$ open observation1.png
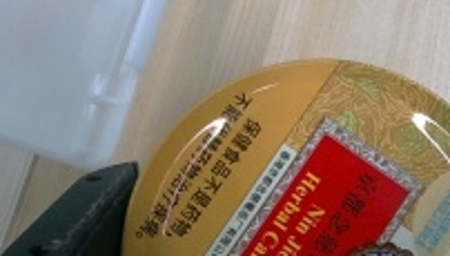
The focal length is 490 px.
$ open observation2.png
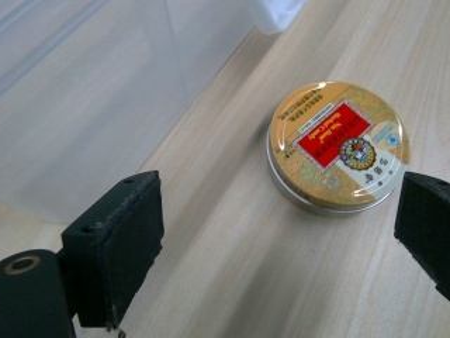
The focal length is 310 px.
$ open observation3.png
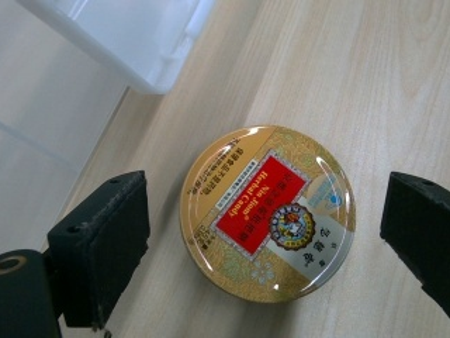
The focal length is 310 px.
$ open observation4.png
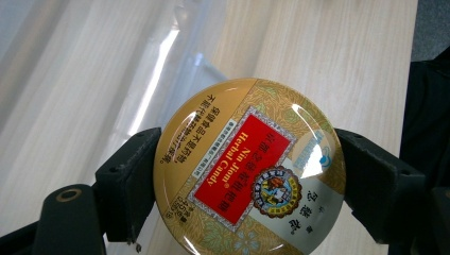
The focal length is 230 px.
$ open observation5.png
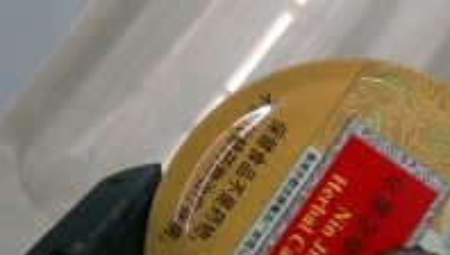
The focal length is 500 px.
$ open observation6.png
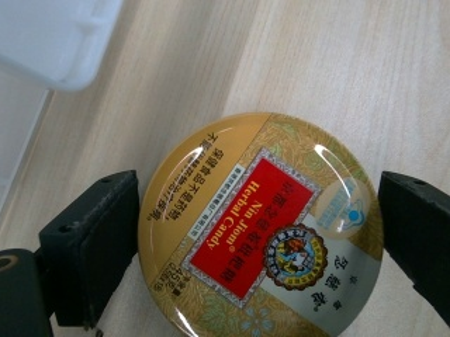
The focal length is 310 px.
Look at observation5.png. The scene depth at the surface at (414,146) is 76 mm.
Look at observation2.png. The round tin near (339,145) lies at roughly 145 mm from the camera.
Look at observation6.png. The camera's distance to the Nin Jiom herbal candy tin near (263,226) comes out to 86 mm.
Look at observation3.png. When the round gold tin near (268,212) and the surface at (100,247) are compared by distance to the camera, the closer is the surface at (100,247).
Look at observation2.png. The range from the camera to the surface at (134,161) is 166 mm.
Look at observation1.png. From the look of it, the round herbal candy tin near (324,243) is 76 mm from the camera.
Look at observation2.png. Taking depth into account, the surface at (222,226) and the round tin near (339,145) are 71 mm apart.
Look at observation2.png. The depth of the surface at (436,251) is 75 mm.
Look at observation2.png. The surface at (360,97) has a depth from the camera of 156 mm.
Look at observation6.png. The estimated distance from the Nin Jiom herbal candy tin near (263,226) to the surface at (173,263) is 27 mm.
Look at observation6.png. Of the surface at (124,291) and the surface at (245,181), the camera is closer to the surface at (245,181).
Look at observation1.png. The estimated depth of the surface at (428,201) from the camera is 76 mm.
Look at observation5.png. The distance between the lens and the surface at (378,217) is 75 mm.
